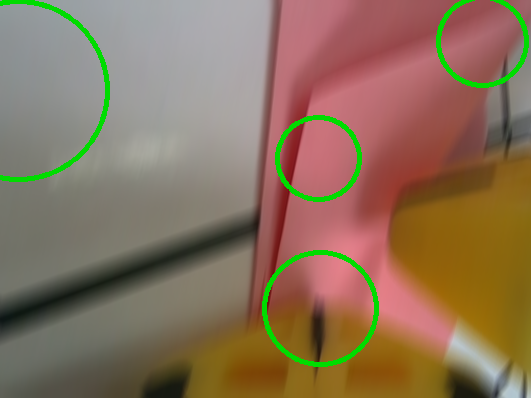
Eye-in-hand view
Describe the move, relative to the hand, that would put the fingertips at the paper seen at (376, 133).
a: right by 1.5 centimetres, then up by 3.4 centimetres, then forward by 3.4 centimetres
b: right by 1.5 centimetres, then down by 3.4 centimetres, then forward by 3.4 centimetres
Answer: a
